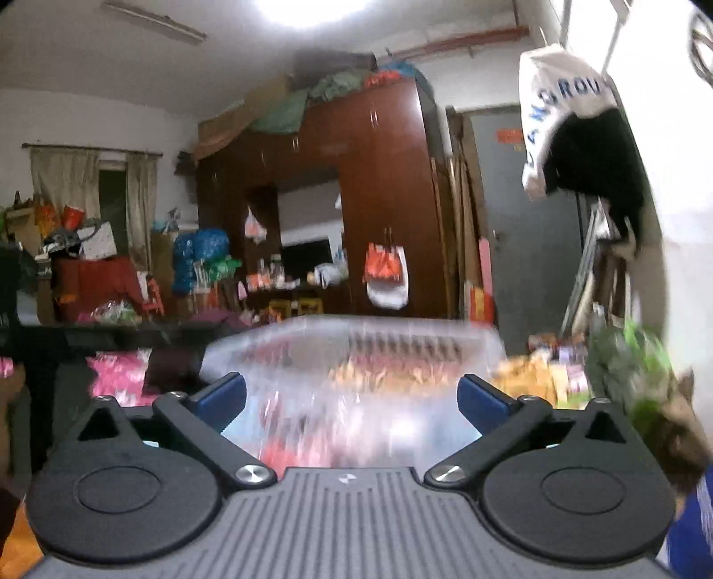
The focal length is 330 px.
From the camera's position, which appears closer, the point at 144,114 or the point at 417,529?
the point at 417,529

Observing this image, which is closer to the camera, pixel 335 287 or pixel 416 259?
pixel 416 259

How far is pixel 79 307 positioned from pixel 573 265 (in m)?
4.18

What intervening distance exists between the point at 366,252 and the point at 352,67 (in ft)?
5.74

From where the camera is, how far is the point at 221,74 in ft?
9.65

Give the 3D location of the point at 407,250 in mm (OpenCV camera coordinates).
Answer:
(399, -356, 2457)

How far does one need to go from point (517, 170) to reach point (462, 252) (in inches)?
32.03

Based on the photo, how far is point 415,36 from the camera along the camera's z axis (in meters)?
2.46

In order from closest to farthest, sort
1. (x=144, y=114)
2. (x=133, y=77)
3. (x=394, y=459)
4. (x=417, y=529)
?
(x=417, y=529)
(x=394, y=459)
(x=133, y=77)
(x=144, y=114)

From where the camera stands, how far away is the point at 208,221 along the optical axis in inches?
137.46

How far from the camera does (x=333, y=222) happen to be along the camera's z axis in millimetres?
3292

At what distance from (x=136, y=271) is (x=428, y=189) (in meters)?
3.13

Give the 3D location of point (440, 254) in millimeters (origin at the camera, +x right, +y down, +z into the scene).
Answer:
(628, -309, 2343)

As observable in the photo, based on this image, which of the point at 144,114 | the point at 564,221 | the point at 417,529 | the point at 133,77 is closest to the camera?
the point at 417,529

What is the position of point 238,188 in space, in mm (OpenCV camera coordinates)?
(-1204, -1138, 3199)

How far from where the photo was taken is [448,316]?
2404mm

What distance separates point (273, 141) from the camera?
9.478 feet

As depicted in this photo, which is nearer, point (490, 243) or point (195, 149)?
point (490, 243)

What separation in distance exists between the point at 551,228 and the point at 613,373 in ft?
6.03

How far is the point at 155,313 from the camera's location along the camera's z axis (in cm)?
314.9

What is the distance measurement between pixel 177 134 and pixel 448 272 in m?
3.79

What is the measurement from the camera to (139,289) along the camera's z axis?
2954 millimetres

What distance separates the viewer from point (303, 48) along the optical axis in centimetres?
270.7
